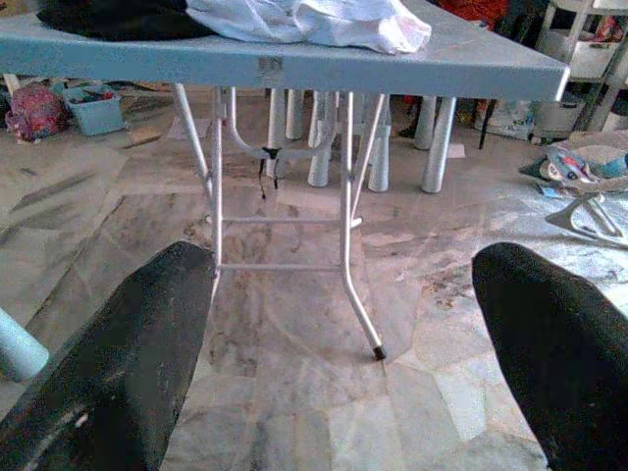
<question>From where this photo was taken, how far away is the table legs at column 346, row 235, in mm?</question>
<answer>1015 mm.</answer>
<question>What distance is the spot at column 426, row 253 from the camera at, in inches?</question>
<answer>52 in.</answer>
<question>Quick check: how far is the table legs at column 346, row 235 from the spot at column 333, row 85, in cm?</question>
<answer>56 cm.</answer>
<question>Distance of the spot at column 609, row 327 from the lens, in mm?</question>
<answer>63 mm.</answer>
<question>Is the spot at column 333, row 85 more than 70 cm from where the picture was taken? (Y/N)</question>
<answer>N.</answer>
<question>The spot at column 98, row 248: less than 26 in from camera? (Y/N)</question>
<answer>N.</answer>
